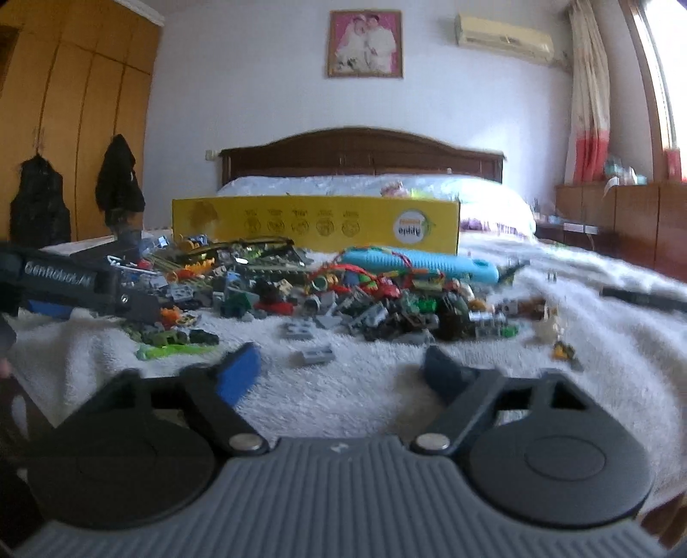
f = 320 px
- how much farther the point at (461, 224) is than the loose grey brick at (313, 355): 1.14 meters
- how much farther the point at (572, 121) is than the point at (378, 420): 1.66 meters
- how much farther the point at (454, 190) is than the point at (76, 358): 1.35 meters
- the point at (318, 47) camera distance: 2.08 meters
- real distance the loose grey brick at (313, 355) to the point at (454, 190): 1.51 meters
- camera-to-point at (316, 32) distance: 2.05 meters
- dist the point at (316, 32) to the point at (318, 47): 0.16 meters
